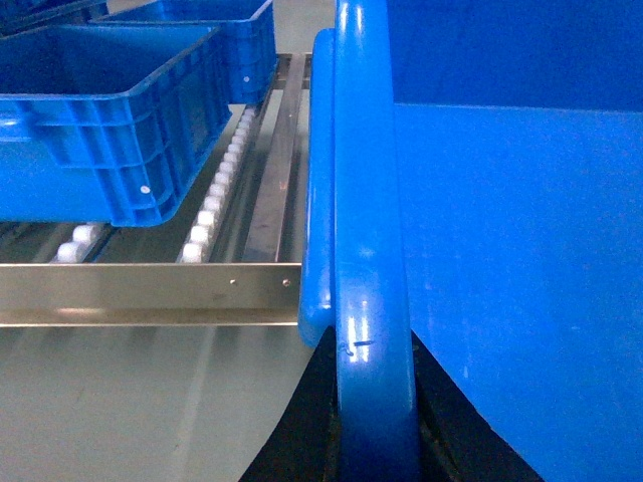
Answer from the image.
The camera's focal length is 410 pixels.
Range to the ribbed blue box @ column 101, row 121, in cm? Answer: Approximately 41.9 centimeters.
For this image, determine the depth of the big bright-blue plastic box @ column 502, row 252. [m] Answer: 0.265 meters from the camera.
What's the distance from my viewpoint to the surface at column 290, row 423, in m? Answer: Depth: 0.069 meters.
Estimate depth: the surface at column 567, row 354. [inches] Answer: Maybe 9.4 inches.
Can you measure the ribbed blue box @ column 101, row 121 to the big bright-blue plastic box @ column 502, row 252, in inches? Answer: I'd say 15.9 inches.
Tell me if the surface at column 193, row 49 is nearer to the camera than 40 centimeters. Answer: No.
